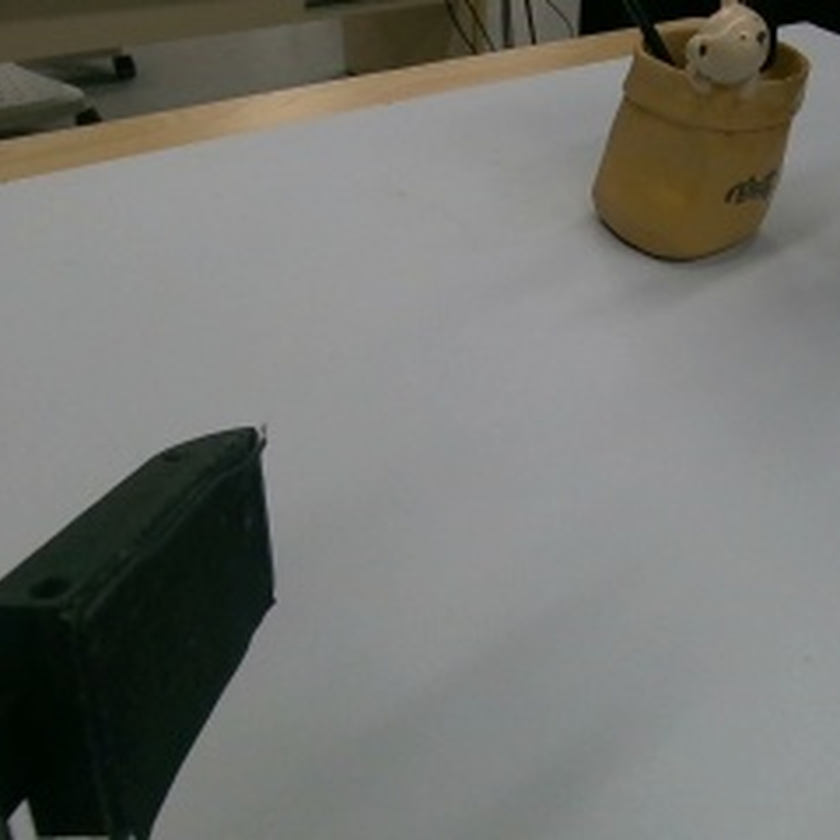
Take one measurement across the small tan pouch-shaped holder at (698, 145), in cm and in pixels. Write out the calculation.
Physical size ≈ 7.2 cm
Edge pixels: (617, 119), (778, 168)
Apparent size = √((778 − 617)² + (168 − 119)²) = 168 px
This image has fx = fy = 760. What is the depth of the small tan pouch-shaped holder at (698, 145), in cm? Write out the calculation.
Depth = focal length × physical size ÷ apparent size = 760 × 7.2 ÷ 168 = 32.6 cm
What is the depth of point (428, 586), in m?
0.208
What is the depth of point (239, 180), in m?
0.364
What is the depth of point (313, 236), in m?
0.333
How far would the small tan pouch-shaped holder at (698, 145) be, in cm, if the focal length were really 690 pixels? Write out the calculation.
Depth = focal length × physical size ÷ apparent size = 690 × 7.2 ÷ 168 = 29.6 cm
